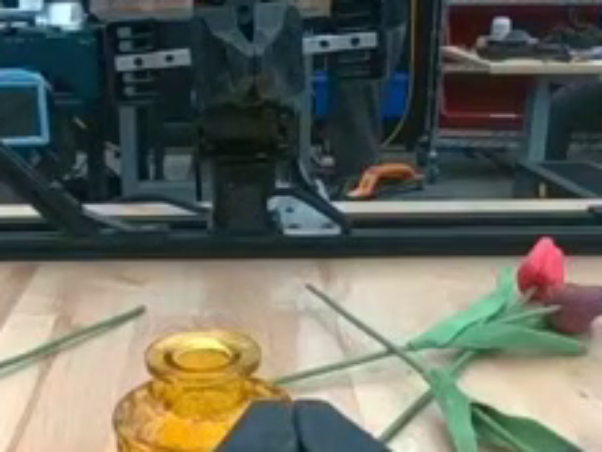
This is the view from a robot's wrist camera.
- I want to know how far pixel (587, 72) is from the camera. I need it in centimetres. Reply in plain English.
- Pixel (587, 72) appears at a camera distance of 310.9 cm.
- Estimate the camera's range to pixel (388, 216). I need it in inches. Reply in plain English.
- The distance from the camera to pixel (388, 216) is 32.6 in.
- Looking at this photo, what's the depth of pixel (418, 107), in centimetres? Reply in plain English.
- The z-distance from the camera to pixel (418, 107) is 440.3 cm.
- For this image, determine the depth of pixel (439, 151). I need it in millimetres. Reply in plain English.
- In camera coordinates, pixel (439, 151) has a depth of 4417 mm.
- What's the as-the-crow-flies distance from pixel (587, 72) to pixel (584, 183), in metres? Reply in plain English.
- From pixel (587, 72) to pixel (584, 183) it is 0.816 m.
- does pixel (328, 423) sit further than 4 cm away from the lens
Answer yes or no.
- Yes.
